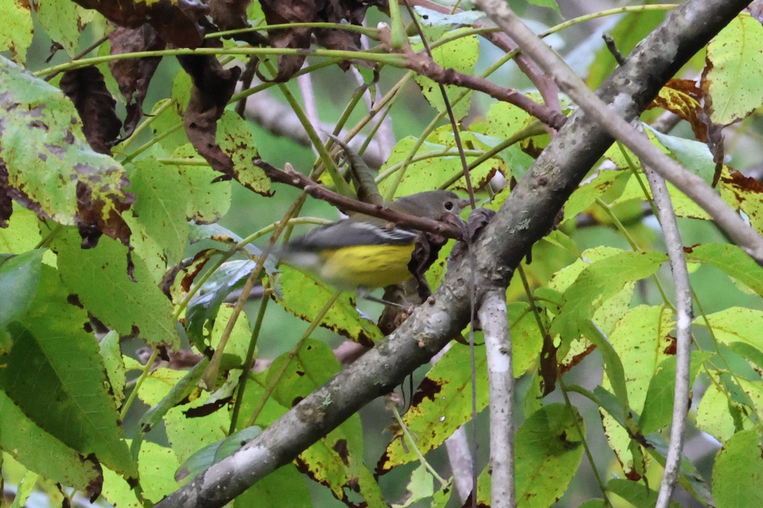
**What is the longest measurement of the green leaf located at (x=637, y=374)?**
0.091 meters.

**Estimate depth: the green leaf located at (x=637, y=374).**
0.629 meters.

